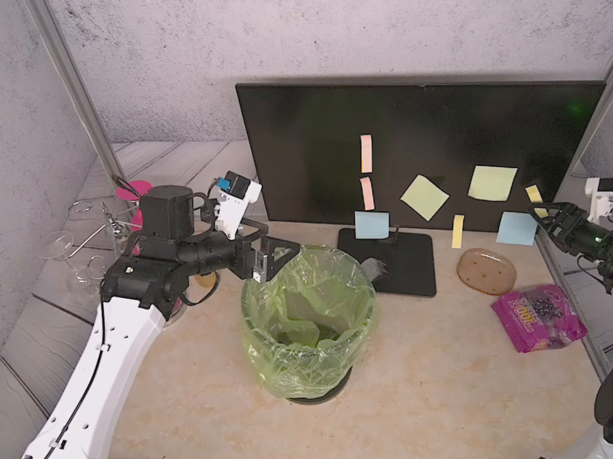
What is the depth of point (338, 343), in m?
0.675
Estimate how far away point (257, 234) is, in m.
0.718
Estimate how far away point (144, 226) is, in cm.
53.0
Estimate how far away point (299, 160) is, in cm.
117.6
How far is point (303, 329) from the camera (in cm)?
93.7
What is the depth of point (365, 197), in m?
0.889
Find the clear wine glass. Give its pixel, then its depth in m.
(59, 244), 0.803 m
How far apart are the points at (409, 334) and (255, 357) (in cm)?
41.6
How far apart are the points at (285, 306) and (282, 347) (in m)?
0.186
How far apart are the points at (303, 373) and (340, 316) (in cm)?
18.8
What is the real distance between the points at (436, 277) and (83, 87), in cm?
95.2
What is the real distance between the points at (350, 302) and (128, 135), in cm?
70.8
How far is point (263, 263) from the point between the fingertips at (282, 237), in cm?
10.5
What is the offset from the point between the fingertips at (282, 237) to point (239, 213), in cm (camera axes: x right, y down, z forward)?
-5.6, -3.2, -8.7
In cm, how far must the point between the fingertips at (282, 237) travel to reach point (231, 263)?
10.9
